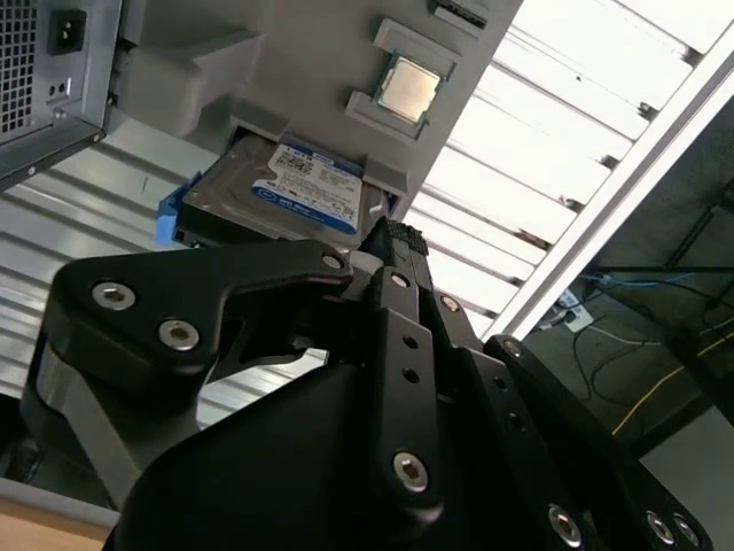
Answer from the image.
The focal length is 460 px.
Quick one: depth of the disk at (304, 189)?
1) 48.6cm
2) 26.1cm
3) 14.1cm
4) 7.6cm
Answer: 2)
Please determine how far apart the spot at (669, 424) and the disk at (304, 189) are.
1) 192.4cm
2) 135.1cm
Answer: 1)
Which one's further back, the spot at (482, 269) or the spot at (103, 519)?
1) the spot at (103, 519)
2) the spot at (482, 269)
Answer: 1)
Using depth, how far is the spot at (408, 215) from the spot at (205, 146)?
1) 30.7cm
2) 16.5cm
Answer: 2)
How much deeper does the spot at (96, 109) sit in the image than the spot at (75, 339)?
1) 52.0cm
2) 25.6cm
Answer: 2)
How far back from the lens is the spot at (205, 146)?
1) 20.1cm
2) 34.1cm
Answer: 2)
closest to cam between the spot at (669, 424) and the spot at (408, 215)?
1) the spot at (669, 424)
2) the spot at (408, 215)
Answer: 2)
